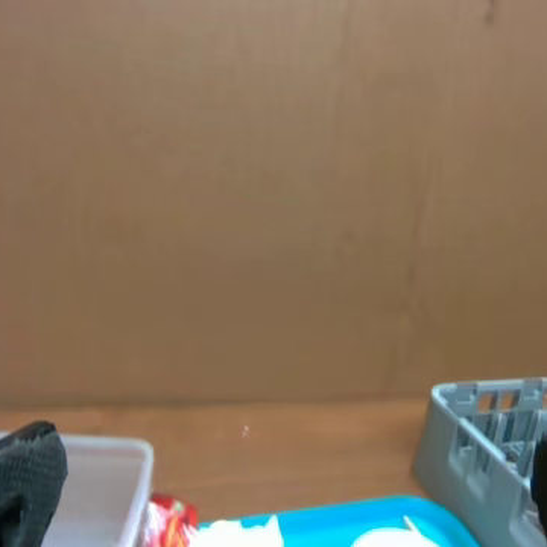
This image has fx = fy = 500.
Input: Which direction along each gripper axis, and how far, to get the fingertips on the red wrapper at (170, 523)? Reply in plain English.
Output: 11.0 centimetres to the left, 30.2 centimetres down and 21.1 centimetres forward, relative to the hand.
